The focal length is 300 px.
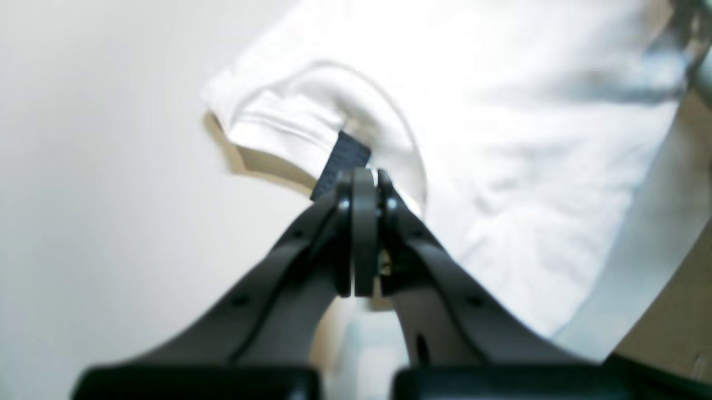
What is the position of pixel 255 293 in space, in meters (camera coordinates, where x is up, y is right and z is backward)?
(-0.020, -0.023, -0.065)

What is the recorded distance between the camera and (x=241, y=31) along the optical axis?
0.222 m

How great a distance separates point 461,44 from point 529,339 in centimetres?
19.7

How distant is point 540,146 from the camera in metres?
0.182

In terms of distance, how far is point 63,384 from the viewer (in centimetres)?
19.5

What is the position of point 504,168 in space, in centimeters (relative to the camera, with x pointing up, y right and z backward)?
(2.1, 8.7, -18.5)

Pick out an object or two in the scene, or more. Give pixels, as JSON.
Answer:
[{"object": "small dark neck tag", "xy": [342, 167]}]

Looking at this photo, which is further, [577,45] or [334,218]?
[577,45]

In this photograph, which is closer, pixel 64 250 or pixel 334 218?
pixel 334 218

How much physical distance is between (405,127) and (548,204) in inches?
3.84

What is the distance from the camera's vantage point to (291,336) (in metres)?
0.074

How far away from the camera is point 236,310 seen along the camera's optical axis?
0.061m

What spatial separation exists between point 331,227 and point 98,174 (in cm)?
22.4

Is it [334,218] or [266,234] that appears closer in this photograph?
[334,218]

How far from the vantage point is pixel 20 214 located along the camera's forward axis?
22.0 centimetres

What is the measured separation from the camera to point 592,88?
0.184 meters

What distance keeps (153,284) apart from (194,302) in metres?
0.034

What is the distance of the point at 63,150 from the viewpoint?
0.741ft
